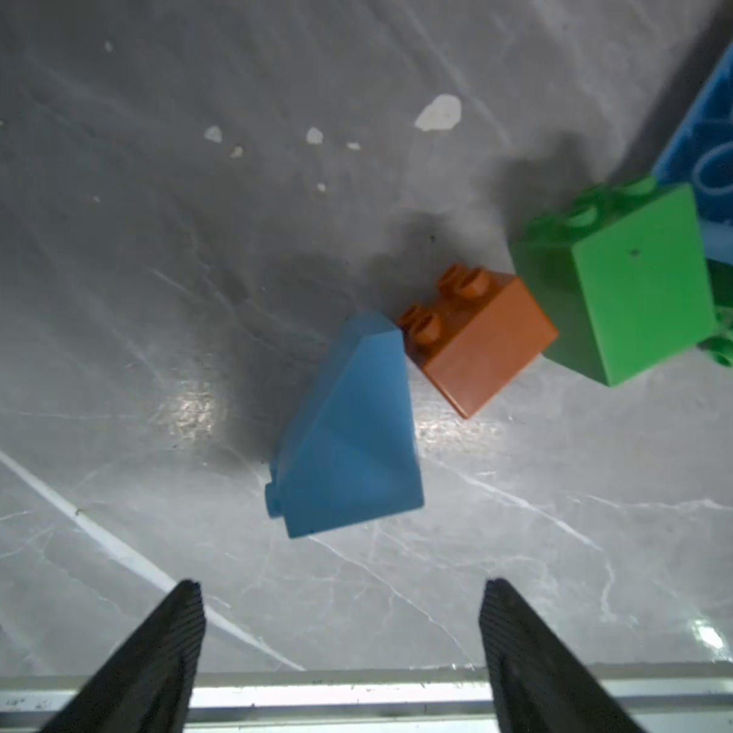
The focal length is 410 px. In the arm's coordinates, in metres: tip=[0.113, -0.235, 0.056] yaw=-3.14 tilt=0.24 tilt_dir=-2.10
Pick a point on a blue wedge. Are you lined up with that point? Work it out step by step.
Blue wedge: pixel (349, 437)
Going straight down, the gripper lands at: (326, 488)
Gap right in the image ~ 0.003 m
Gap up in the image ~ 0.031 m
Image right, in the arm's axes = (cos(yaw), sin(yaw)) = (cos(-3.14), sin(-3.14)) = (-1.000, -0.002)
Image up, in the arm's axes = (-sin(yaw), cos(yaw)) = (0.002, -1.000)
Move = gap right * image right + gap up * image up = 0.003 * (-1.000, -0.002) + 0.031 * (0.002, -1.000) = (-0.003, -0.031) m
Target = tip + move = (0.113, -0.235) + (-0.003, -0.031) = (0.110, -0.266) m
Length of the move = sqrt((-0.003)**2 + (-0.031)**2) = 0.031 m
Lined up (within 0.02 m)? 0.031 >= 0.02, so no
